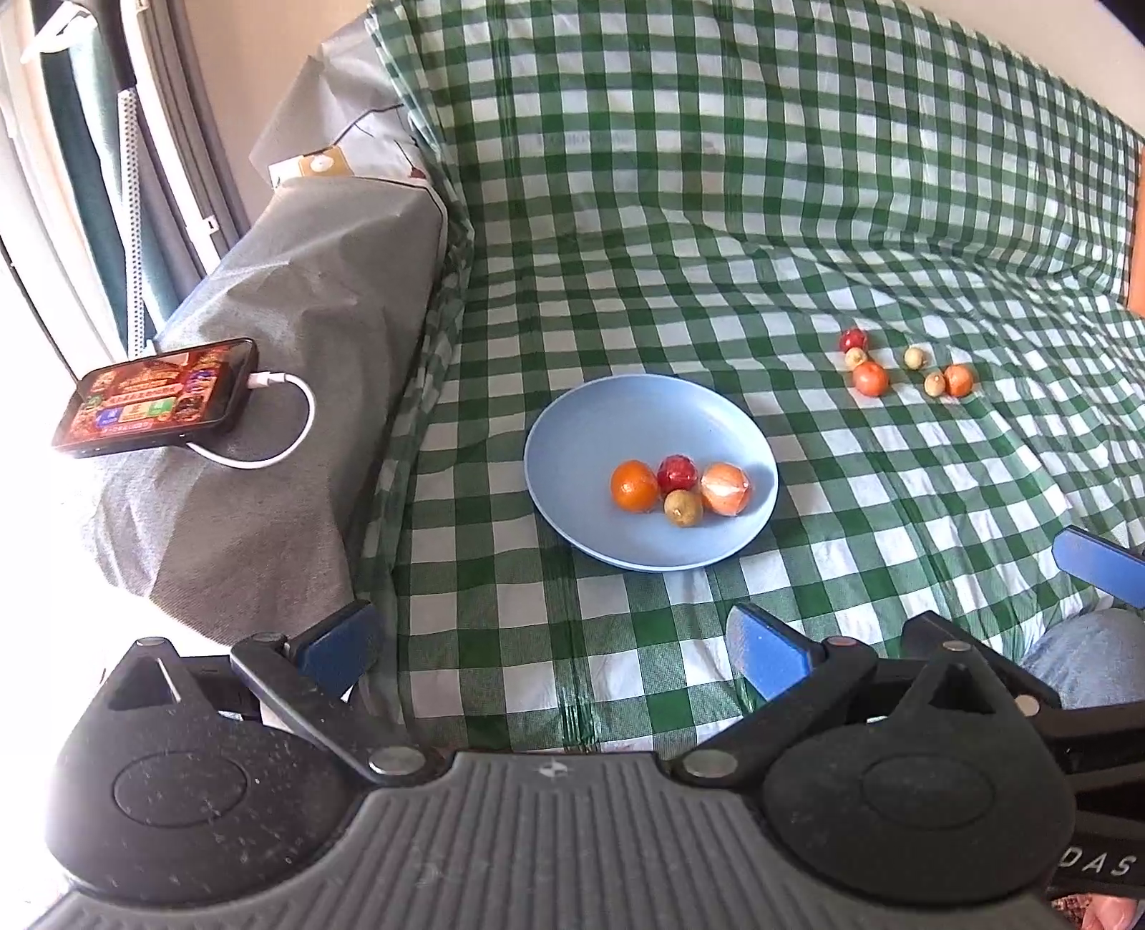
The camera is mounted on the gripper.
is the blue plate at (573, 430) over 13 cm wide
Answer in JSON.
Answer:
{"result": true}
Which is more close to camera, the blue plate at (573, 430) or the wrapped orange fruit at (727, 488)? Answer in JSON.
Answer:
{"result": "wrapped orange fruit"}
How far into the scene is the small tan fruit at (682, 506), counting from the camera (cm)? No need to be exact. Answer in JSON.
Answer:
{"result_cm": 38}
Looking at this photo, what's the depth of the phone at (154, 398) (cm)? No need to be exact. Answer in JSON.
Answer:
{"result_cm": 26}
